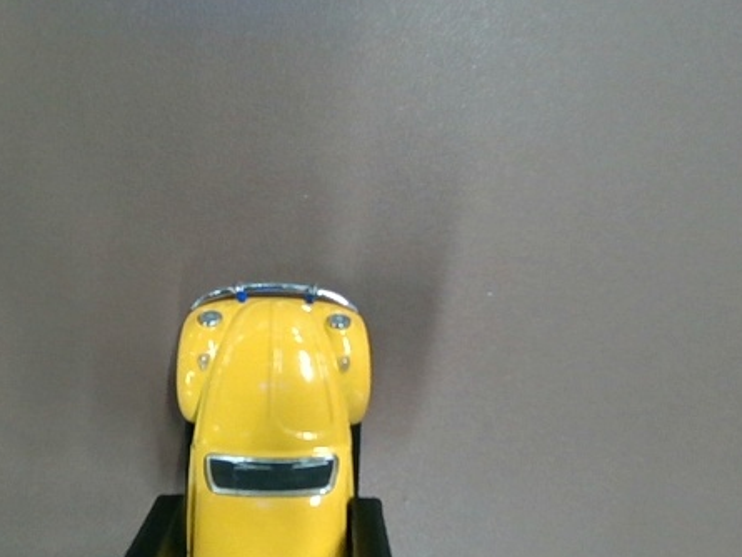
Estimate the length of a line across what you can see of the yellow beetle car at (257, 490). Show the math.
Actual size: about 3.8 cm
Endpoints: (187, 490), (355, 490)
Apparent size = 355 - 187 = 168 px
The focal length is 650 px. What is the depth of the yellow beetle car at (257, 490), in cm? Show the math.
Distance from the camera = focal length * actual size / apparent size = 650 * 3.8 / 168 = 14.7 cm
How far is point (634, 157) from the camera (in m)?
0.171
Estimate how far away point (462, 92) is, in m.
0.167
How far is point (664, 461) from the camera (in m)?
0.179
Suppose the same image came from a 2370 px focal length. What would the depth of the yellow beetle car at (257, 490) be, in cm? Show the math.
Distance from the camera = focal length * actual size / apparent size = 2370 * 3.8 / 168 = 53.6 cm
